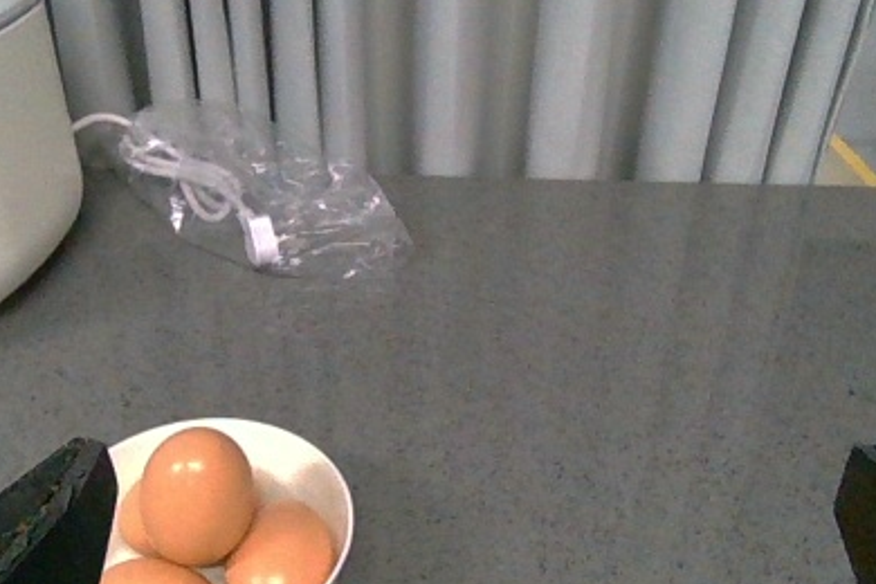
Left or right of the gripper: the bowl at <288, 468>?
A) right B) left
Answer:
B
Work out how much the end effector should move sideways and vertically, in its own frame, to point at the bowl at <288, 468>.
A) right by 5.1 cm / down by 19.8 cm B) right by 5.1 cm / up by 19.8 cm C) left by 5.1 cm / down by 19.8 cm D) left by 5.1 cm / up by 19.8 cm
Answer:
C
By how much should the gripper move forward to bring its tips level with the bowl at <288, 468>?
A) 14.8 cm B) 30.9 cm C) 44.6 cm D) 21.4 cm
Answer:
D
